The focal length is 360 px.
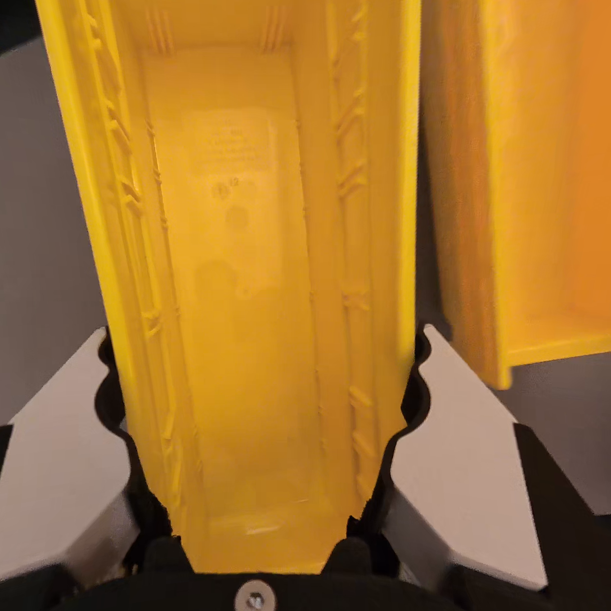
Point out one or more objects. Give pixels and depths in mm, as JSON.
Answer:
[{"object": "yellow bin", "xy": [237, 246], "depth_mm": 207}]

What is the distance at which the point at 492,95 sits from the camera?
0.187 m

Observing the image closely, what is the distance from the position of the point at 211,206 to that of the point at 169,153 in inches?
1.28

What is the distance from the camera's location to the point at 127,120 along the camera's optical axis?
0.502 ft

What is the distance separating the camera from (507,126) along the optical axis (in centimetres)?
28.5

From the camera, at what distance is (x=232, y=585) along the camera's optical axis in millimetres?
47

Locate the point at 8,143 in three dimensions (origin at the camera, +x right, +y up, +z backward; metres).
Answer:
(-0.291, 0.155, -0.344)

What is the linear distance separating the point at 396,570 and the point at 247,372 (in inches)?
5.55

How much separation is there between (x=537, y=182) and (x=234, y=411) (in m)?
0.265

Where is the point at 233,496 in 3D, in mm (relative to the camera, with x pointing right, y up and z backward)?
(-47, -123, -213)

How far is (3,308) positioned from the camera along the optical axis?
1.239 feet

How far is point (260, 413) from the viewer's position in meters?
0.220

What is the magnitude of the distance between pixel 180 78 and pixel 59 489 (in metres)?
0.198

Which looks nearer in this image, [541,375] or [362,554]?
[362,554]

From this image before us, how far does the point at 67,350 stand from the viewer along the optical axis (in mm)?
385

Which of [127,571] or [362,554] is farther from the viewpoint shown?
[127,571]

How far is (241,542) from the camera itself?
0.653ft
